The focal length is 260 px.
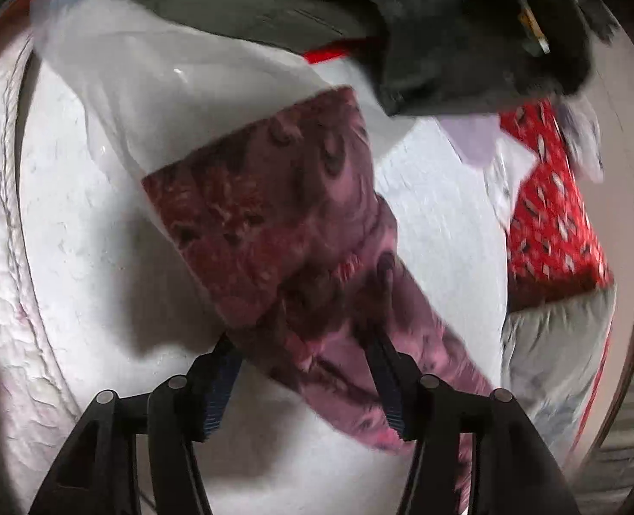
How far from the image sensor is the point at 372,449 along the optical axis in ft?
0.503

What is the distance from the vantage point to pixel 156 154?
0.093 m

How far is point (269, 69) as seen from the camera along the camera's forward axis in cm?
12.8

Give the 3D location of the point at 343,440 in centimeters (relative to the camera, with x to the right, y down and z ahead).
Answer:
(1.8, 11.6, 13.9)

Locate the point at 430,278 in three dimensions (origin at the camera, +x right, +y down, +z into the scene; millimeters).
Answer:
(92, 17, 202)

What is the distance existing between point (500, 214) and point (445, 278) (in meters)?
0.300

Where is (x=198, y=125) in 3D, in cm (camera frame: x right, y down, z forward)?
(-5.5, -6.2, 10.4)

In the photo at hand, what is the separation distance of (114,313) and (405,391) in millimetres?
110

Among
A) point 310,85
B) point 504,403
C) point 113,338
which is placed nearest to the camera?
point 504,403

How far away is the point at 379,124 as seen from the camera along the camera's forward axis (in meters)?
0.175

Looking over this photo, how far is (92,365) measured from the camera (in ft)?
0.232

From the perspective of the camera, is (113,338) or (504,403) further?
(113,338)

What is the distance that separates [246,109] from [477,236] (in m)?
0.296

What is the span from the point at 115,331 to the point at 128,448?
51 mm

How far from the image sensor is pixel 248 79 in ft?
0.395

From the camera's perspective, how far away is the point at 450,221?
0.236 metres

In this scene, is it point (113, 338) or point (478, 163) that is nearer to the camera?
point (113, 338)

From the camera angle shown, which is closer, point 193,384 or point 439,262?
point 193,384

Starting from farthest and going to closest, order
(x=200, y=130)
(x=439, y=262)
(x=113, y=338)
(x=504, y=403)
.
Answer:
(x=439, y=262) > (x=200, y=130) > (x=113, y=338) > (x=504, y=403)

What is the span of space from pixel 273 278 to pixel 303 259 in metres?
0.014

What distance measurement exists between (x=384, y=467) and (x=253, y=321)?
180 mm

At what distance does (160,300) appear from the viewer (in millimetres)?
92

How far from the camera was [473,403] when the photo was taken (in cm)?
6.1
